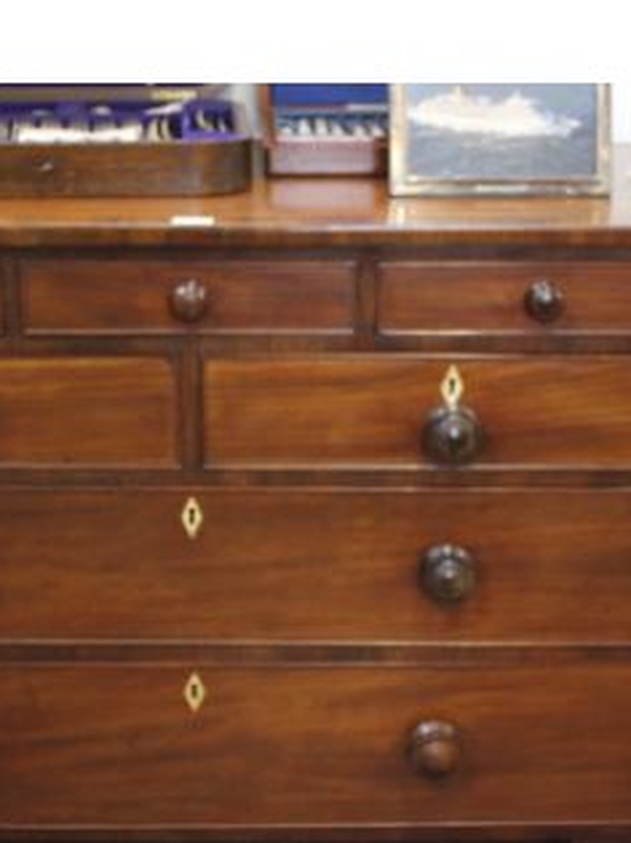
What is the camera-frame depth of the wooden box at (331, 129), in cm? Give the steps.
Edge pixels: (261, 129), (388, 129)
Physical size parallel to the image plane ~ 16.2 cm
Size in the image = 388 - 261 = 127 px
Focal length ~ 1650 px
Depth = focal length * physical size / size in the image = 1650 * 16.2 / 127 = 210.5 cm
